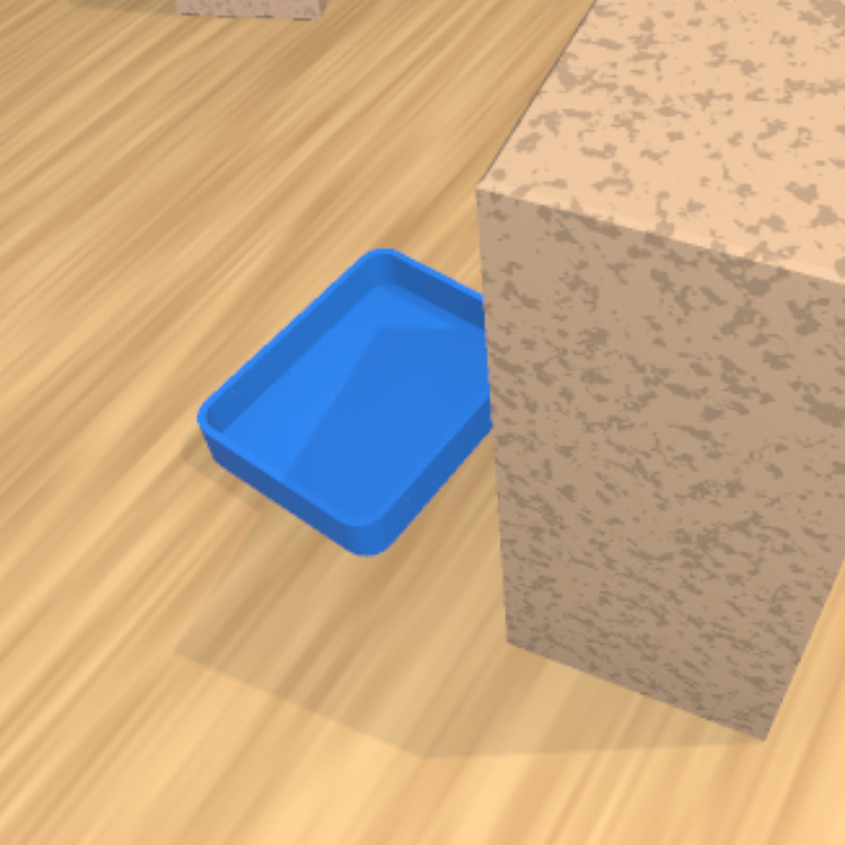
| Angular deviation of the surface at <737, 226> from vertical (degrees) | 90 |
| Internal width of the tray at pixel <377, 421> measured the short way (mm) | 50 |
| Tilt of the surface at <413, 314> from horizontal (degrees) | 0 |
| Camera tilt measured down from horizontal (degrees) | 54 |
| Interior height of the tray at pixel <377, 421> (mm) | 11 |
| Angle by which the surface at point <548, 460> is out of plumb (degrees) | 0 |
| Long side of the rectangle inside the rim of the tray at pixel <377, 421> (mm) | 66 |
